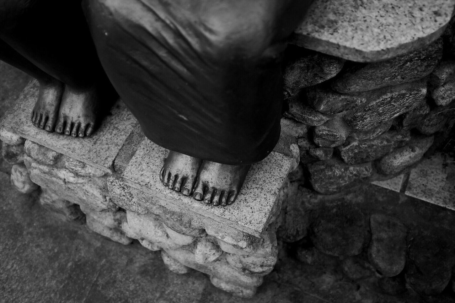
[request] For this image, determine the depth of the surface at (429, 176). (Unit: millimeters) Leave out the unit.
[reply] 2224
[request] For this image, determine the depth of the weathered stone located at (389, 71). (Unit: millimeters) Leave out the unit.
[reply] 1735
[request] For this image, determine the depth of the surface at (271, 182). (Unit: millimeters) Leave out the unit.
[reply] 1896
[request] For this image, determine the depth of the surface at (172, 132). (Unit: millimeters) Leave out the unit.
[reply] 1627
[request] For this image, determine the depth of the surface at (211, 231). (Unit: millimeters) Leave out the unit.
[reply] 1909
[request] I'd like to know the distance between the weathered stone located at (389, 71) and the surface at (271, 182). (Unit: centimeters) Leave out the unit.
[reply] 46.6
